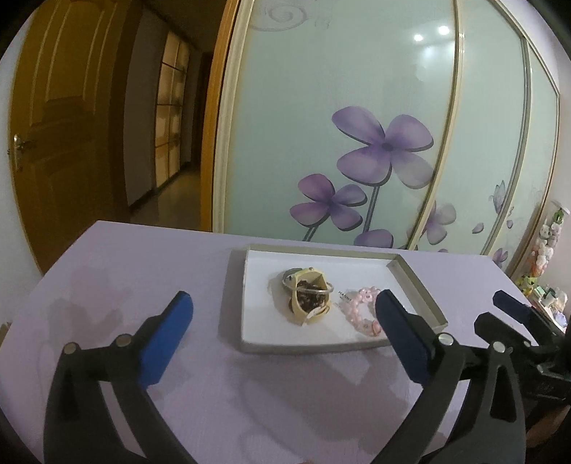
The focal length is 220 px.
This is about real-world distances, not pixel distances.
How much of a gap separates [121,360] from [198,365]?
0.579 feet

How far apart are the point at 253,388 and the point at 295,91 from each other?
703 millimetres

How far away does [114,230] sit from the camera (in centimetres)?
36.7

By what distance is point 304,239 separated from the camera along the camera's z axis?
0.844 m

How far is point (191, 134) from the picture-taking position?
10.353 feet

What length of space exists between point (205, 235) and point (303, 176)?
41.7 cm

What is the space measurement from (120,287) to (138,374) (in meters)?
0.285

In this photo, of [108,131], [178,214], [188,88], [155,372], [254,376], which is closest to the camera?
[155,372]

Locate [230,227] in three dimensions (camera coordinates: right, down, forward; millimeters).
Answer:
(-198, -15, 791)

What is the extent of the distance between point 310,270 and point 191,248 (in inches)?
8.44

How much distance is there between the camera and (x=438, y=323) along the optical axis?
0.271 meters

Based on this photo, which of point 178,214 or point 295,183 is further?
point 178,214

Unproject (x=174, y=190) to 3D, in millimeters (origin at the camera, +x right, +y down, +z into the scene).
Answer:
(-1474, -557, 2669)

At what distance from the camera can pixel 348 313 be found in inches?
11.61

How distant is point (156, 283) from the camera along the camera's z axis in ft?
0.926

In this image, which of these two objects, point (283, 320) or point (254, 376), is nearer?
point (254, 376)

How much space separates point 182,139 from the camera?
3037 millimetres

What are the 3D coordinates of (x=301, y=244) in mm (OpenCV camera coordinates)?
(33, 25, 441)

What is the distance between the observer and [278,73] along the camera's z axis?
1.769ft

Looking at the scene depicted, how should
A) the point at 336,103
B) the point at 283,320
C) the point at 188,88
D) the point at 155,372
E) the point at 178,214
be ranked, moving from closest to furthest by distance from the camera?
the point at 155,372 → the point at 283,320 → the point at 336,103 → the point at 178,214 → the point at 188,88

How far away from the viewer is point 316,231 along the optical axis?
0.829m

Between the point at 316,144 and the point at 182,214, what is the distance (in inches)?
76.14

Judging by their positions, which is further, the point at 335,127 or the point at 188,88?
the point at 188,88
